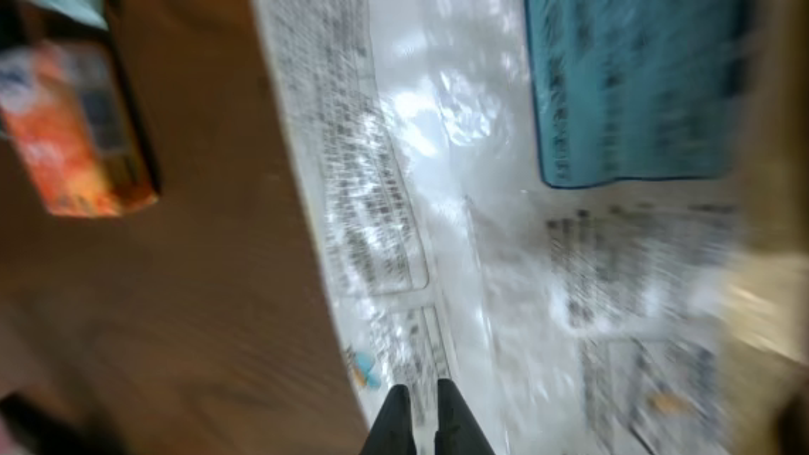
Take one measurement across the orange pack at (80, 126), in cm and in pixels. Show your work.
True size ≈ 5.3 cm
Edges: (17, 149), (125, 111)
Size in the image = √((125 − 17)² + (149 − 111)²) = 114 px
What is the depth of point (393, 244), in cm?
12.0
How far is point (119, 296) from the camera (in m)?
0.292
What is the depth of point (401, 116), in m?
0.105
